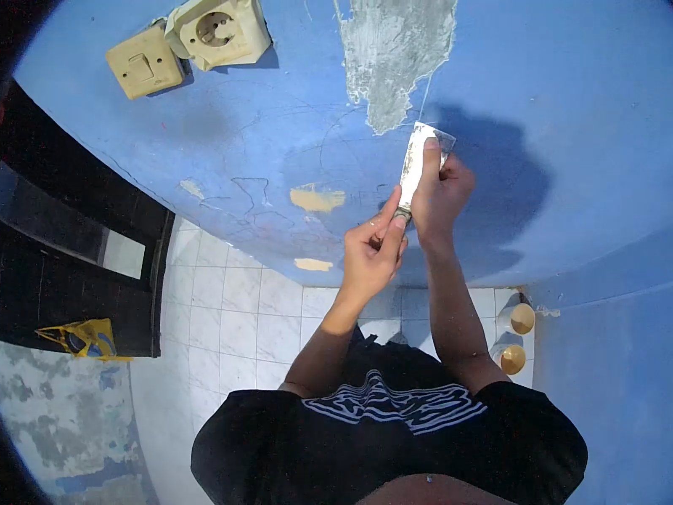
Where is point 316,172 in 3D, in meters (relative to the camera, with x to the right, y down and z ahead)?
(-0.034, -0.126, 0.394)

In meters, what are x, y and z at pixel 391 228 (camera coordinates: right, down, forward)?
(0.067, -0.029, 0.309)

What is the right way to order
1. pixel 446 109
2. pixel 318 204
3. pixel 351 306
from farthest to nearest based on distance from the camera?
pixel 318 204
pixel 351 306
pixel 446 109

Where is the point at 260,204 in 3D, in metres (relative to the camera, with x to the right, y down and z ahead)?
(-0.157, -0.097, 0.513)

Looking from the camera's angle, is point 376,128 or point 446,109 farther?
point 376,128

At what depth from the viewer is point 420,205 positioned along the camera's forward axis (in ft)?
0.912

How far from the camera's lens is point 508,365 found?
3.792 ft

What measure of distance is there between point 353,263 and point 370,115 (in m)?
0.177

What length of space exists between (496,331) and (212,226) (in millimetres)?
1638

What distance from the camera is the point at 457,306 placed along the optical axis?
0.332 meters

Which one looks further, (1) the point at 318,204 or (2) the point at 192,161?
(1) the point at 318,204

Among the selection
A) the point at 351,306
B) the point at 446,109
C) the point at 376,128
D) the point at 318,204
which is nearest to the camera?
the point at 446,109

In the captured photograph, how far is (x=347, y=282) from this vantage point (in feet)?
1.079

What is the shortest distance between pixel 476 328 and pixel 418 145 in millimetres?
284

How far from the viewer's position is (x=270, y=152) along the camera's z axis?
1.121 feet

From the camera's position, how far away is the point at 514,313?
49.26 inches

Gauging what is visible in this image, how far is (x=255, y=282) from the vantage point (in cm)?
176.4

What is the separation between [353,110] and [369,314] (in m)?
1.381

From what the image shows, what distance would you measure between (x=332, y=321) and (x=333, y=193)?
22.8cm

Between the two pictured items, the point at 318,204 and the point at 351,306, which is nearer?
the point at 351,306

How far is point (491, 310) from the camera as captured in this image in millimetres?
1428

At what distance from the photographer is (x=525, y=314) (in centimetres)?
121.9

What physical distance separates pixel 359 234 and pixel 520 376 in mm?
1656
